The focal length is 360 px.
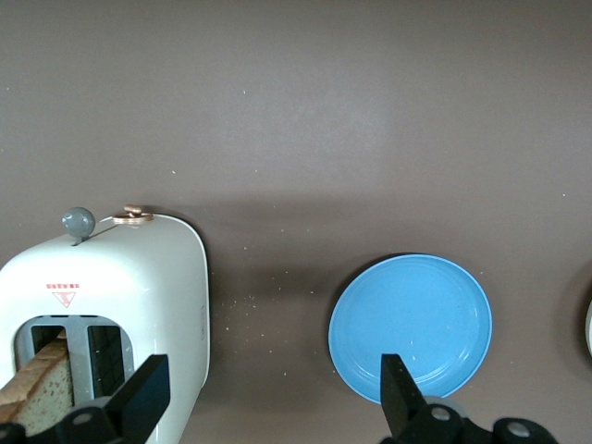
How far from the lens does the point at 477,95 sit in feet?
1.329

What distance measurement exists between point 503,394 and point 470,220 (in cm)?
24.5

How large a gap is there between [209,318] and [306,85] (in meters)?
0.297

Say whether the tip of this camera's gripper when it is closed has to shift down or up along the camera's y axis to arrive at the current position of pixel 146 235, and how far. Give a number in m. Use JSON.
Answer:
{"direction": "up", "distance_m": 0.053}

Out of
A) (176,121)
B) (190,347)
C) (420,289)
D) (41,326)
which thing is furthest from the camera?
(420,289)

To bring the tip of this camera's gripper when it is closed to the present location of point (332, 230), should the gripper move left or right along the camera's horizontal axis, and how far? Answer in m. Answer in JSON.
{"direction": "right", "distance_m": 0.050}

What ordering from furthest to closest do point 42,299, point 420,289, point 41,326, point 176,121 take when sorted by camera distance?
1. point 420,289
2. point 176,121
3. point 41,326
4. point 42,299

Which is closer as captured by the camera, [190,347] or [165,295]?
[165,295]

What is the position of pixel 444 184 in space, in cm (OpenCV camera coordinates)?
(17.2, -4.9, 42.2)

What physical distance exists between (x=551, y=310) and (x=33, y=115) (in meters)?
0.662

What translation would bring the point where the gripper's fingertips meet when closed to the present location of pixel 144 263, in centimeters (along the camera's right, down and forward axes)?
(-11.2, -3.3, 11.9)

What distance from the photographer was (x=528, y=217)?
1.420 ft

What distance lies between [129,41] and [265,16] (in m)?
0.150

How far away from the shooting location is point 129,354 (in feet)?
0.906

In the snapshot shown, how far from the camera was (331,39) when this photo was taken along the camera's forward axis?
0.390m

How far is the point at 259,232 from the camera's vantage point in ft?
1.394

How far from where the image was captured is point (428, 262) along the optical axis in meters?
0.425

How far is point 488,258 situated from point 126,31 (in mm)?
491

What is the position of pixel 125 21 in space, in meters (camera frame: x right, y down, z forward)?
(-0.186, -0.218, 0.379)

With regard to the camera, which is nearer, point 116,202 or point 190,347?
point 190,347

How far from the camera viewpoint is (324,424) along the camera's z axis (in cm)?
47.4

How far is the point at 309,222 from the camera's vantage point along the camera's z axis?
16.72 inches

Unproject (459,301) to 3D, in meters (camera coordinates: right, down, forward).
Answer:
(0.198, 0.093, 0.441)

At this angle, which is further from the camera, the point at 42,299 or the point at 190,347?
the point at 190,347

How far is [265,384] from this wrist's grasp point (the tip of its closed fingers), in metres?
0.330

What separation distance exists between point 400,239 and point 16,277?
37.2 cm

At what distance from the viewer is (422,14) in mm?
388
